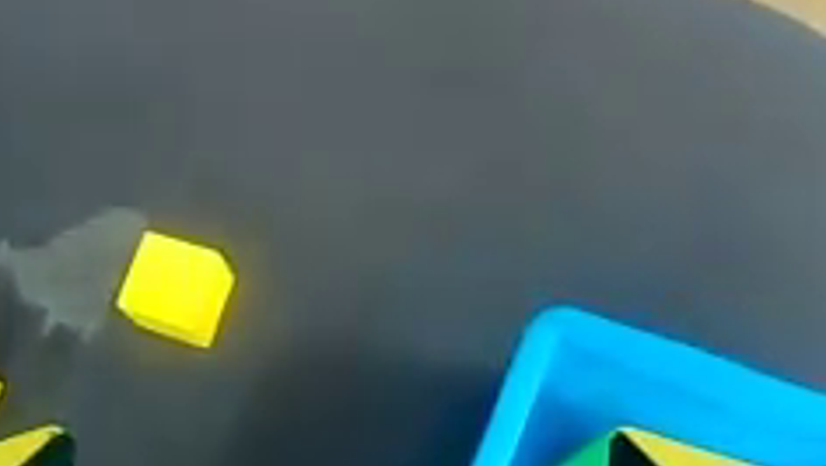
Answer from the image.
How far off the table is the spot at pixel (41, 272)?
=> 0.000 m.
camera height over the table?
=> 0.268 m.
